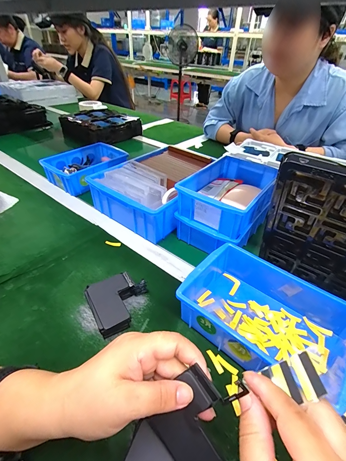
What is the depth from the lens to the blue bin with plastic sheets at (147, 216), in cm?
55.9
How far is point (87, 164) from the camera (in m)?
0.630
